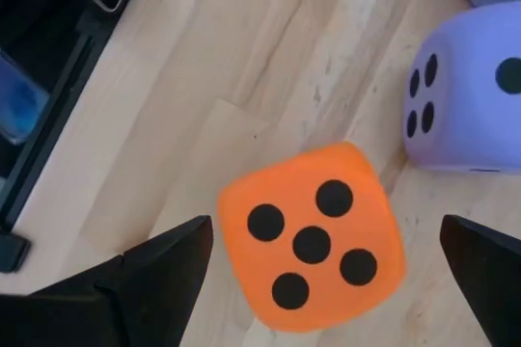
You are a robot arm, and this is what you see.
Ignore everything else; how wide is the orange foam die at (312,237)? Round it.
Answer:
8 cm
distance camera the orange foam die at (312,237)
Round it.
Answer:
14 cm
